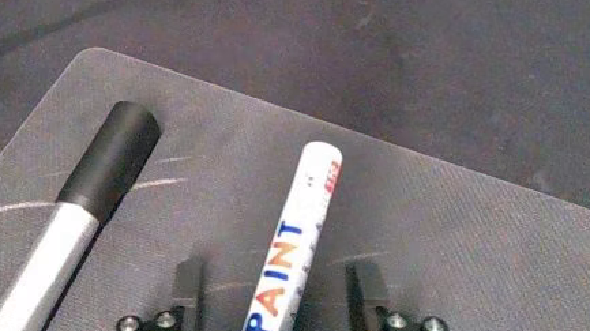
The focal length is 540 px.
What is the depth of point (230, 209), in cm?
20.2
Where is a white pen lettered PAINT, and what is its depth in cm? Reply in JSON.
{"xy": [277, 282], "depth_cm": 17.1}
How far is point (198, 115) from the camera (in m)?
0.226
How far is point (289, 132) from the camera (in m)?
0.221
